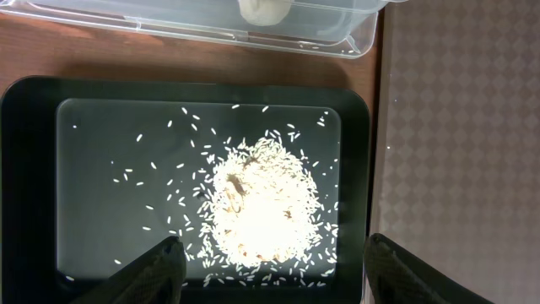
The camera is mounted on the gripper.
left/right distance from the fingertips to the black tray near [32, 211]
It's 18.9 cm left.

